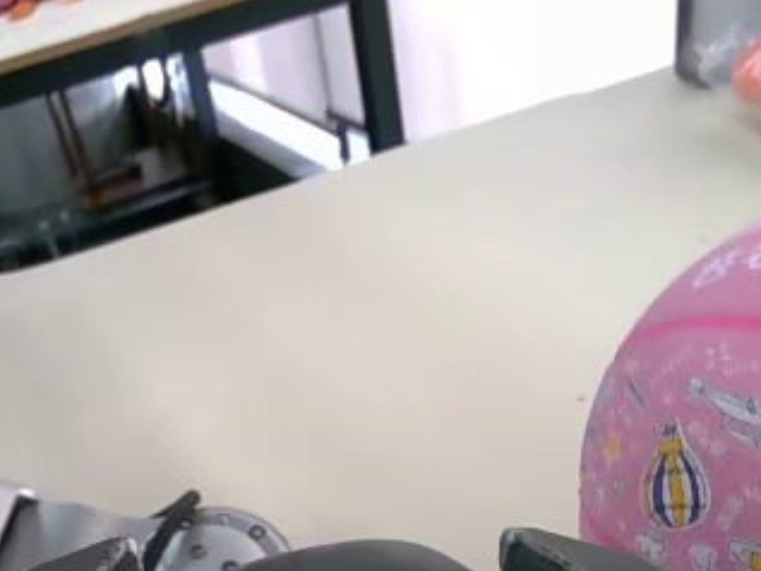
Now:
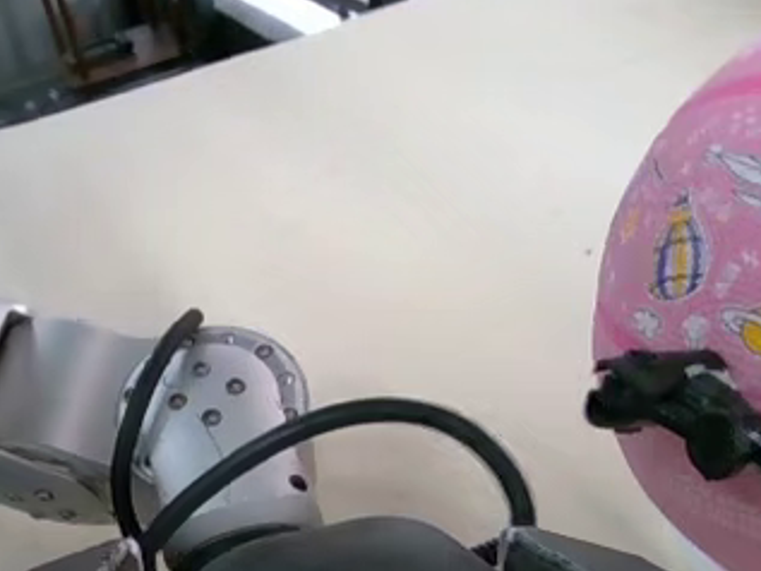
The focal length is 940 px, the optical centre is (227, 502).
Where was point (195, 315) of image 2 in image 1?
[193, 496]
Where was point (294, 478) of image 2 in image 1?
out of view
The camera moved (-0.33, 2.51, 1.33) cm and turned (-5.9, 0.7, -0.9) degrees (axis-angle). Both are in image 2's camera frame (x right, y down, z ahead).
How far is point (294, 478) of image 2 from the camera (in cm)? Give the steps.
In image 1: out of view, so can't triangulate
Estimated depth ~ 23.6 cm
